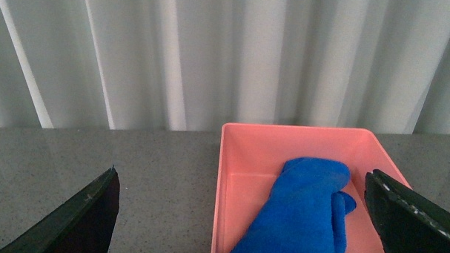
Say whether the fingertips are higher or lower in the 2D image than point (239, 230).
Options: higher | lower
higher

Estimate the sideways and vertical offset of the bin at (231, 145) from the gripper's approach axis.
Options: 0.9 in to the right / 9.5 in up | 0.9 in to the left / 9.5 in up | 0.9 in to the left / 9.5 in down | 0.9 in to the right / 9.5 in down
0.9 in to the right / 9.5 in down

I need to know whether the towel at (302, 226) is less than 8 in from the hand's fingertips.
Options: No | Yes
No

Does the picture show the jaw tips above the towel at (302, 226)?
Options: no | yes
yes

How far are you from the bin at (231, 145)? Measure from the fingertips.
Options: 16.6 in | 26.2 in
16.6 in

